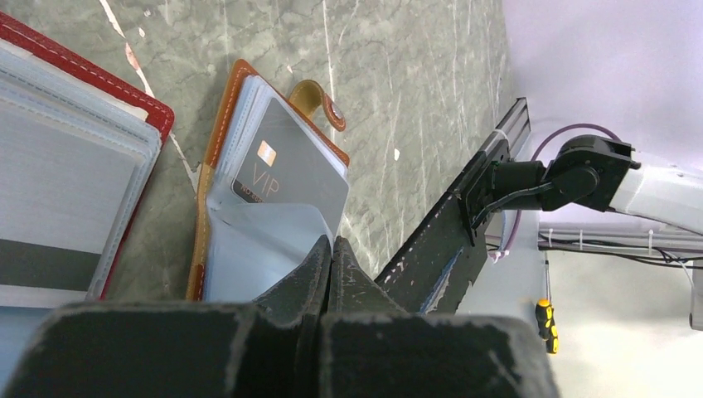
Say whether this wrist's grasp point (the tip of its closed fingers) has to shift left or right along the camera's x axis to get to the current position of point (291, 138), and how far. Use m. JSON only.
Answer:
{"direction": "left", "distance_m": 0.025}

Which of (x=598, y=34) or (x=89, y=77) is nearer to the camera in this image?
(x=89, y=77)

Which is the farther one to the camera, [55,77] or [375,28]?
[375,28]

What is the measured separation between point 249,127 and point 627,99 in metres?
0.671

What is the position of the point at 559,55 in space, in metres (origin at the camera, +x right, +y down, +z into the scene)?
(0.359, -0.249, 0.608)

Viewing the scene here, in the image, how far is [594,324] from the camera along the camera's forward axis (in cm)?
93.9

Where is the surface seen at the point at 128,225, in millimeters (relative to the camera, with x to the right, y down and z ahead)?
(-86, 9, 137)

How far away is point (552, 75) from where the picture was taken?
629 mm

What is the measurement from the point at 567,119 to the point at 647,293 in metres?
0.541

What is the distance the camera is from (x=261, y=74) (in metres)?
0.193

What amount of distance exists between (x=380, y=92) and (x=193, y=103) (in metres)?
0.160

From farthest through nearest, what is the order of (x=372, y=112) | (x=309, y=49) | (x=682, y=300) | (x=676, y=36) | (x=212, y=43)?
(x=682, y=300) > (x=676, y=36) > (x=372, y=112) > (x=309, y=49) > (x=212, y=43)

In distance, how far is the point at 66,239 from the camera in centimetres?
11.3

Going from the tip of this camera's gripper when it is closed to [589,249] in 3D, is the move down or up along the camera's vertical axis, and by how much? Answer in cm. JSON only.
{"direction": "down", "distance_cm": 7.7}

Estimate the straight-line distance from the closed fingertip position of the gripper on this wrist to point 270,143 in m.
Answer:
0.062

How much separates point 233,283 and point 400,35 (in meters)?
0.256

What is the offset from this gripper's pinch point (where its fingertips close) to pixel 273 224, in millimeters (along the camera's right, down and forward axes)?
(-29, -7, 14)

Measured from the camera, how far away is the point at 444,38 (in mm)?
385

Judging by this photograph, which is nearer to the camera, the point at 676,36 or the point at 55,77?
the point at 55,77

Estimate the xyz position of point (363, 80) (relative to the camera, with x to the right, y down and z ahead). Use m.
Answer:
(0.010, -0.091, 0.268)

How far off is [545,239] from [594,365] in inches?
19.91

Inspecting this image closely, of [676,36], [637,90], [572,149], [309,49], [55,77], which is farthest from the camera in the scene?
[637,90]

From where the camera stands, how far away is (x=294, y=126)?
0.614 ft

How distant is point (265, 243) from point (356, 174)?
0.113m

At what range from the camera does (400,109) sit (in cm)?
31.0

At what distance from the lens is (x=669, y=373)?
0.889 m

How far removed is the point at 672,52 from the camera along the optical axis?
0.529 meters
